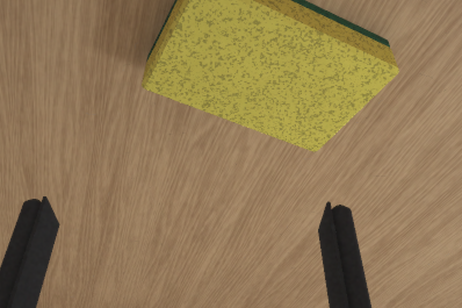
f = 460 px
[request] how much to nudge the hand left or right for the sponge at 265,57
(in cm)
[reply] right by 3.2 cm
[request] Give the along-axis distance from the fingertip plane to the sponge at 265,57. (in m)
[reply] 0.106 m
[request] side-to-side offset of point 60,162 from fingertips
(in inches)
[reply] left by 4.2 in
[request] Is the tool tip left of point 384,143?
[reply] yes
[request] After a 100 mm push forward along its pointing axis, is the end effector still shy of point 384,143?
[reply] yes
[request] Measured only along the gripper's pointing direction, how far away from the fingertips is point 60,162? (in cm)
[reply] 13.3 cm
